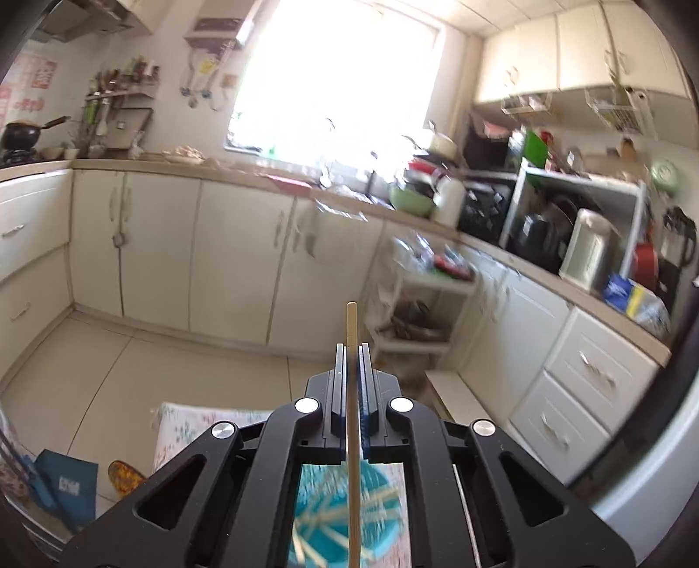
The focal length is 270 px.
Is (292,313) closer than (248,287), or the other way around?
(248,287)

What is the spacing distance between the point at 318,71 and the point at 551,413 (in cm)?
193.8

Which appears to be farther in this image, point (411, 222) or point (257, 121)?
point (257, 121)

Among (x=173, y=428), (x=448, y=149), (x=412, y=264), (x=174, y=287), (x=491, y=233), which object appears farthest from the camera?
(x=448, y=149)

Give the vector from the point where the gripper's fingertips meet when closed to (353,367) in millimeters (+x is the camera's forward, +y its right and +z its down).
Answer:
(-26, 2, -1)

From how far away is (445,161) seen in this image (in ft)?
4.143

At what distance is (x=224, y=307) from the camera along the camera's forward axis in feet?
3.416

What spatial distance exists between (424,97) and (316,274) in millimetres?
1366

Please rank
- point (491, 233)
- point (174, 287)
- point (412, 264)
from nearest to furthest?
point (412, 264), point (174, 287), point (491, 233)

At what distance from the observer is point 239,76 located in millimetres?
1081

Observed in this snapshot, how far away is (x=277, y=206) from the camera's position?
3.077 ft

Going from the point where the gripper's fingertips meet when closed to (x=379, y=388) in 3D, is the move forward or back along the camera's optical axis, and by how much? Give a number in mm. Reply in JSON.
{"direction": "back", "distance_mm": 43}

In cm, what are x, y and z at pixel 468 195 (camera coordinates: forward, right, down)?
(133.0, 67.3, -49.1)

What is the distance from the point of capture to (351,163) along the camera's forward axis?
1485mm

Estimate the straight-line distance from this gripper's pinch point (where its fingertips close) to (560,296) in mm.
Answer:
813

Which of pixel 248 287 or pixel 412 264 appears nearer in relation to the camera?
pixel 412 264

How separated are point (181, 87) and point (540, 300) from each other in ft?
6.499

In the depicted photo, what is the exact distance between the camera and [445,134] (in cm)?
144.3

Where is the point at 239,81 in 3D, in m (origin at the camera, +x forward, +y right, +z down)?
(1.094, -0.608, -1.131)

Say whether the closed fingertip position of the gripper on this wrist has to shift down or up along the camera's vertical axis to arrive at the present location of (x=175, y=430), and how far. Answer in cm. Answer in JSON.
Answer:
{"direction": "down", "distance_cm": 19.3}

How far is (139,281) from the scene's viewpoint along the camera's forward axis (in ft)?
2.954

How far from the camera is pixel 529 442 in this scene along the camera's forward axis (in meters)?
0.594

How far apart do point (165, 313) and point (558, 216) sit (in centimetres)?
177.3

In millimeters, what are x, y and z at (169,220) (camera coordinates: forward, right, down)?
(849, -688, -242)

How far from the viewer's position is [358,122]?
140.0cm

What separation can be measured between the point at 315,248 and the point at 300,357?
1.890ft

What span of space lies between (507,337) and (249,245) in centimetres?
100.6
